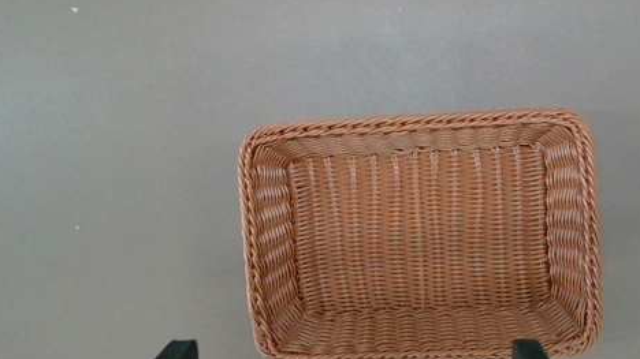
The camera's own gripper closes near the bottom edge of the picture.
Input: Distance the end effector must still advance to draw level with the brown basket located at [421, 122]?
A: 54 mm
B: 191 mm
C: 102 mm
D: 358 mm
Output: D
Input: I need to point straight at the brown basket located at [421, 122]. How much left/right, how much up/down?
A: left by 41 mm, down by 60 mm
B: right by 41 mm, down by 60 mm
C: left by 41 mm, up by 60 mm
D: right by 41 mm, up by 60 mm
Output: D
